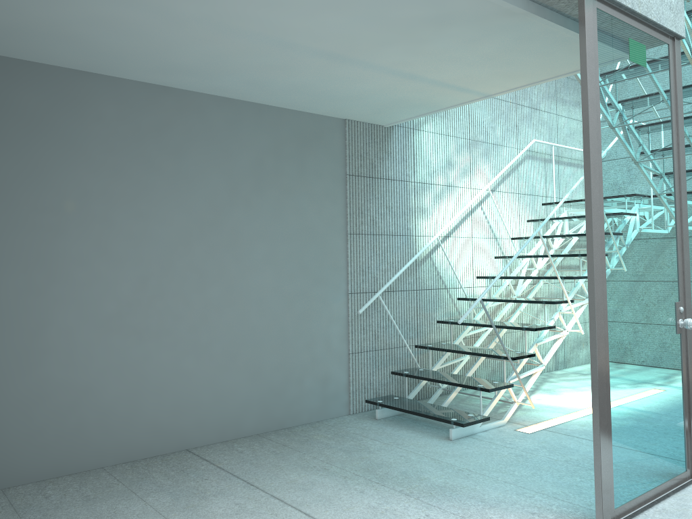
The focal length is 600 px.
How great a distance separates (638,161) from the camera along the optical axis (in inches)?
100.0

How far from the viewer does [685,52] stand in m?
2.90

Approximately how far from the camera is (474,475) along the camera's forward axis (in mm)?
2813

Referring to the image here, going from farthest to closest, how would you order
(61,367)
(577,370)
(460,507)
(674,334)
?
(577,370) > (61,367) > (674,334) > (460,507)

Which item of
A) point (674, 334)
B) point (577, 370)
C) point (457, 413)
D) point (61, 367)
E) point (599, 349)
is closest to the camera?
point (599, 349)

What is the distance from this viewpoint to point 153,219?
323 cm

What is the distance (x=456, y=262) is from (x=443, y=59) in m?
2.13

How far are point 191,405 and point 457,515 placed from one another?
1616 millimetres

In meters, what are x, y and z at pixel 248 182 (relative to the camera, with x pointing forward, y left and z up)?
(3.61, 0.59, 0.34)

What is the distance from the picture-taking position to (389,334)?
4.26 metres

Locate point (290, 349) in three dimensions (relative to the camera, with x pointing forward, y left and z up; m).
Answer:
(3.75, 0.34, -0.69)

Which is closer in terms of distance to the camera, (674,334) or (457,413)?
(674,334)

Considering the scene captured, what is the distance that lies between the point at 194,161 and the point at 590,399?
3225 mm

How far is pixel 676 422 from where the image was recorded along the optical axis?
2.65m

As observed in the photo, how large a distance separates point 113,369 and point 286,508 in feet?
3.96

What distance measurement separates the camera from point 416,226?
14.7 feet

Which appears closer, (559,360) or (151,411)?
(151,411)

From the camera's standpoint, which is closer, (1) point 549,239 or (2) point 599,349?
(2) point 599,349

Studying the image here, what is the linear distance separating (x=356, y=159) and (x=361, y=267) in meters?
0.75

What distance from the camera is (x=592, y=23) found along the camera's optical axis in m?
2.33

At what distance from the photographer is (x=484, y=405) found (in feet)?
13.8

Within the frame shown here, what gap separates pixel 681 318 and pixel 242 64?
2400mm

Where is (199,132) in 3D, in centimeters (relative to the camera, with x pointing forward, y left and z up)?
(342, 84, 61)
